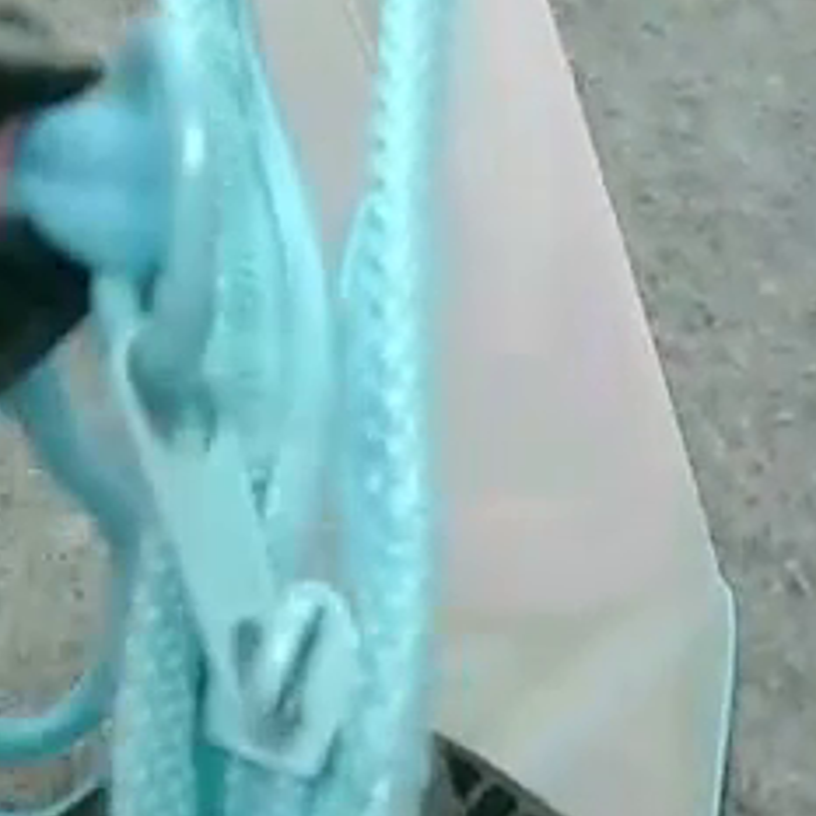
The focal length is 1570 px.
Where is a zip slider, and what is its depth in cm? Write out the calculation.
Pixel: (278, 642)
Endpoints: (205, 396), (305, 776)
Apparent span = √((305 − 205)² + (776 − 396)²) = 393 px
Physical span ≈ 2.6 cm
Distance from the camera = focal length × physical span ÷ apparent span = 1570 × 2.6 ÷ 393 = 10.4 cm
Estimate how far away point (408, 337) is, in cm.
10.4
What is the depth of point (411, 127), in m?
0.10
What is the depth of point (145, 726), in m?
0.10
